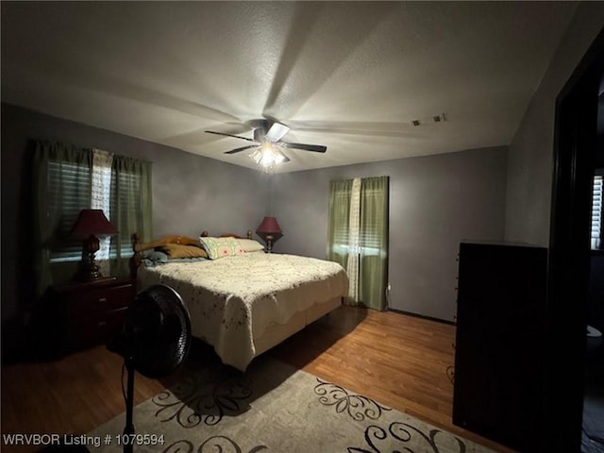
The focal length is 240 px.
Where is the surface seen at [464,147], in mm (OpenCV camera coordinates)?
(2069, -1001, 3041)

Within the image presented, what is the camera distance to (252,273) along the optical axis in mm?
2541

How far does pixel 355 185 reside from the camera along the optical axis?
12.7ft

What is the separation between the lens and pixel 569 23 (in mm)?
1136

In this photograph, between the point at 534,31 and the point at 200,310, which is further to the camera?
the point at 200,310

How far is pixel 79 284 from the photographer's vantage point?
7.73 feet

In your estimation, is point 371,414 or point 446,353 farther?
point 446,353

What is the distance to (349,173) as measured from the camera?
4.01 meters

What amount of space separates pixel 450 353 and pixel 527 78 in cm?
247

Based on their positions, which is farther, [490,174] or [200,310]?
[490,174]

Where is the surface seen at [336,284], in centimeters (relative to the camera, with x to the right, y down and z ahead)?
(43, 73, 302)

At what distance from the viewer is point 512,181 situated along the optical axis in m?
2.54

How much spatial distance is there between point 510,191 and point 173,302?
3.41 meters

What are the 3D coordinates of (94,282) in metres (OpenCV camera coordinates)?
(-2.11, 0.57, 2.44)

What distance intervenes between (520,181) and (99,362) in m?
4.18

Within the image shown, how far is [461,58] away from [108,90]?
2.53m

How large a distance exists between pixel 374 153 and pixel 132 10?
2.87 metres

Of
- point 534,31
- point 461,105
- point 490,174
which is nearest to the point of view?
point 534,31

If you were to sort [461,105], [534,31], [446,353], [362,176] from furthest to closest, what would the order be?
[362,176]
[446,353]
[461,105]
[534,31]

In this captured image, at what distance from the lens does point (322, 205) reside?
14.2 feet

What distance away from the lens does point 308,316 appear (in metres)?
2.58

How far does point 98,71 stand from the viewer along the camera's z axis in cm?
165

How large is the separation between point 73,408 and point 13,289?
147 cm
